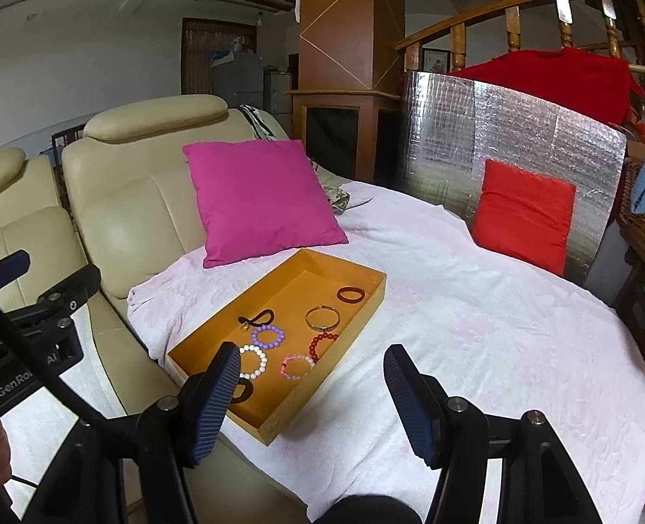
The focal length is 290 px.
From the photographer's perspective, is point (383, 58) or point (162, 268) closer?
point (162, 268)

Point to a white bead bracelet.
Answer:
[253, 361]

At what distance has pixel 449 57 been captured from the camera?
130.28 inches

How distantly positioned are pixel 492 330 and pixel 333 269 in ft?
1.165

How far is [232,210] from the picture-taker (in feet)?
2.191

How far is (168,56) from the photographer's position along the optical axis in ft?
9.560

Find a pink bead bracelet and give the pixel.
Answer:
[298,367]

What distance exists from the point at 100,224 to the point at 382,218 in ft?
2.658

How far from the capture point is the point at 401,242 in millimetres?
819

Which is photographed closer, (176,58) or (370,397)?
(370,397)

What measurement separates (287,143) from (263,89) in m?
4.133

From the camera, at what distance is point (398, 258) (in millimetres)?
741

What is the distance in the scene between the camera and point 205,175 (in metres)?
0.680

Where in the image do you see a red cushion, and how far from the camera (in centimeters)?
[523, 214], 85.5 centimeters

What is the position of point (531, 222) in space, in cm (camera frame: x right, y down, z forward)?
(75.9, -15.0, 83.2)

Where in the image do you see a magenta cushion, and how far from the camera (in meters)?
[259, 196], 0.703 meters

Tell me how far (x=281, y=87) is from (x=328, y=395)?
16.863ft

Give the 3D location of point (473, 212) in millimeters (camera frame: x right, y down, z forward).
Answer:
(663, -221, 1123)

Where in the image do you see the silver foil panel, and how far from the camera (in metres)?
[515, 130], 0.857 metres

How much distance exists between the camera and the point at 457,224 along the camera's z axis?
0.841 m

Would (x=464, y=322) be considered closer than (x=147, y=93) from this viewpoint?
Yes

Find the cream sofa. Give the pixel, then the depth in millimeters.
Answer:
[126,204], 615 millimeters

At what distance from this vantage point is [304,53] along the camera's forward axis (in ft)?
3.390
